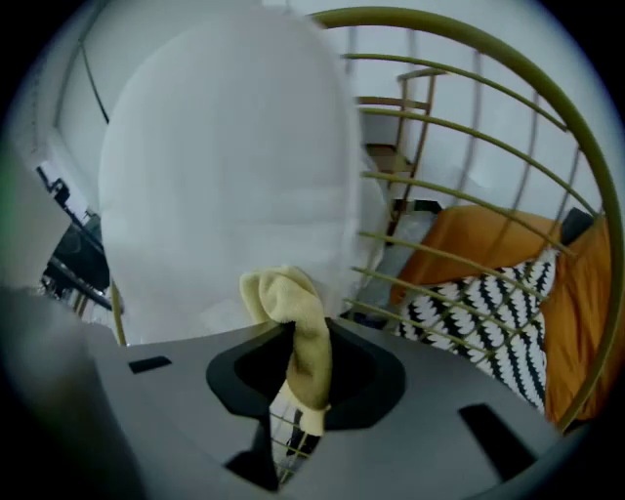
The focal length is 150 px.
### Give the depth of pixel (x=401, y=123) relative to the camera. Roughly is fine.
50 cm

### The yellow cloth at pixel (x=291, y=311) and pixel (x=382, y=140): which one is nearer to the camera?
the yellow cloth at pixel (x=291, y=311)

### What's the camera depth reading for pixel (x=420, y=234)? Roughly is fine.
83 cm

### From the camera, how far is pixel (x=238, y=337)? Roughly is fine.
7 cm

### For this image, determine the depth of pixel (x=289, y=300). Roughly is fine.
10 cm

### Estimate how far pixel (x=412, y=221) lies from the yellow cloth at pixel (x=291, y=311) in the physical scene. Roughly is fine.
109 cm

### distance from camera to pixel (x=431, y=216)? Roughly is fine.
88 cm

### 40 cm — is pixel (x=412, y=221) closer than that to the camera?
nope

